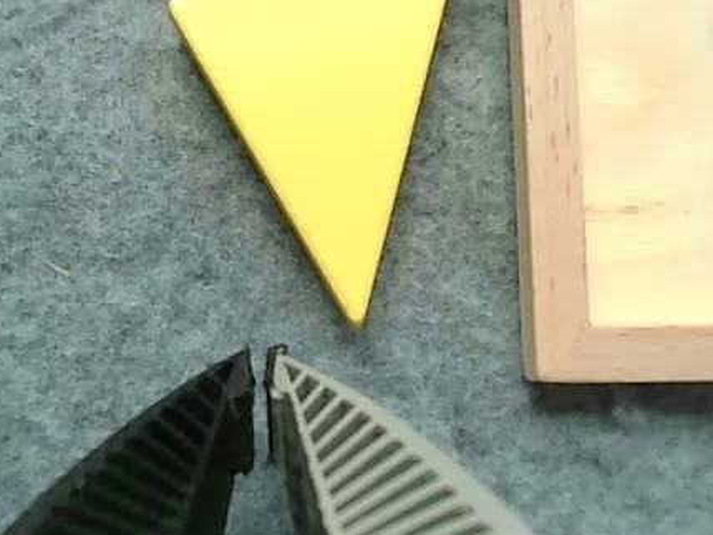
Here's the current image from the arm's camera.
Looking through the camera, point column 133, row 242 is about 13.8 centimeters away.
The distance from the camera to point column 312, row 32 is 13.3 centimeters.
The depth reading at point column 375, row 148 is 13.2 centimeters.
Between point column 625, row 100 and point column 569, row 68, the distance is 1.2 centimeters.
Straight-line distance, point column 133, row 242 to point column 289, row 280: 3.0 centimeters.
